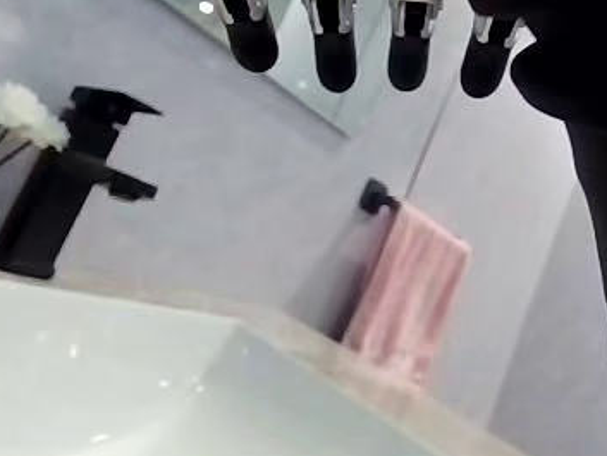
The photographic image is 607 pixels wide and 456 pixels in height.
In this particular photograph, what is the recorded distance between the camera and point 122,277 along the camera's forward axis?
63.5cm

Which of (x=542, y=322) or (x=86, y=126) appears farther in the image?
(x=542, y=322)

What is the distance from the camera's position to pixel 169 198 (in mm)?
651

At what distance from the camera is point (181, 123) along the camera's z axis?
0.637 m

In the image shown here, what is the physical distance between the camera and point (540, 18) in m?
0.054

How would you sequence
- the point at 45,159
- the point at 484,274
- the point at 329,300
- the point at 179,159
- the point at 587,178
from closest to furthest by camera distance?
the point at 587,178
the point at 45,159
the point at 179,159
the point at 329,300
the point at 484,274

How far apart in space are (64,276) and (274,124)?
31.7 cm

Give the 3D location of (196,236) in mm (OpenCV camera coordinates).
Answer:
(-133, 10, 691)

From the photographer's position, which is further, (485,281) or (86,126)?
(485,281)

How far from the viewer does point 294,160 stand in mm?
769

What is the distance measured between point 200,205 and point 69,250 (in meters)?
0.159

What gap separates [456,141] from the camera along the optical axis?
1025mm

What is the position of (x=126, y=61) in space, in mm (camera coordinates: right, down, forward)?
(-186, -179, 572)

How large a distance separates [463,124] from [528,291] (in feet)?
2.472

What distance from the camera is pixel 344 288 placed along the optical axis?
35.54 inches

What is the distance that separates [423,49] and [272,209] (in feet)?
1.922

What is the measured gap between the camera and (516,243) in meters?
1.376

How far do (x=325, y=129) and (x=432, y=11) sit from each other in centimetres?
64.3

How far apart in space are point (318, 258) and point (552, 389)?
1116mm

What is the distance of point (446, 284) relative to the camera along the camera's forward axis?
1.013 meters

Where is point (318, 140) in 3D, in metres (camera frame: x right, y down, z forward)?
(0.026, -0.135, 0.789)

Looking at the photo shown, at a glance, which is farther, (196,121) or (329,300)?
(329,300)

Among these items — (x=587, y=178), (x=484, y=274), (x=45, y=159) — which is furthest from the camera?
(x=484, y=274)
